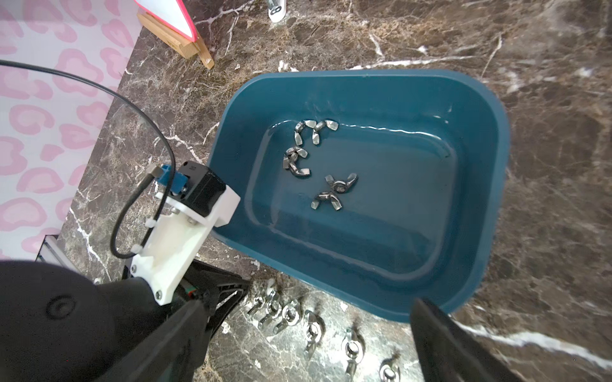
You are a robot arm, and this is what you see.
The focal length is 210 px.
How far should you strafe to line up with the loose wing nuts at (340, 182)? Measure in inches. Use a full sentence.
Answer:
The TCP must translate sideways to align with the loose wing nuts at (340, 182), by 1.5 inches right.
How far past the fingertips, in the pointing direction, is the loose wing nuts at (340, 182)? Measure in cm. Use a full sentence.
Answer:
The along-axis distance from the fingertips to the loose wing nuts at (340, 182) works out to 14.7 centimeters.
